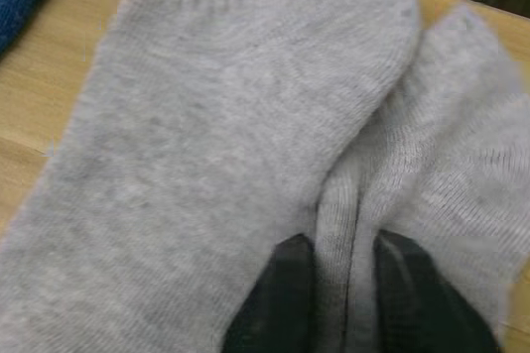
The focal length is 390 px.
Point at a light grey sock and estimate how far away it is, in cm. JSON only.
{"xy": [454, 165], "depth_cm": 10.3}
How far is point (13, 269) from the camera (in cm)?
9.3
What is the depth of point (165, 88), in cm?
11.1
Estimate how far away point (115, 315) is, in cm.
8.8
